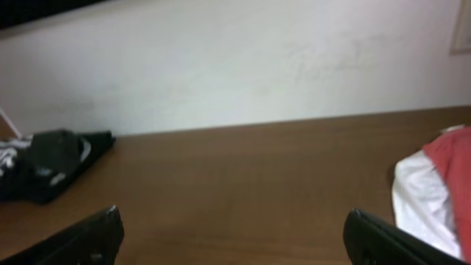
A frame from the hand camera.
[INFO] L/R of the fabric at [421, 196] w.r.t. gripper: Right
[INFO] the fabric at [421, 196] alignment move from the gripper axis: Right: 0.290 metres, down: 0.172 metres
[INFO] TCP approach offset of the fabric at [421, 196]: 0.222 metres
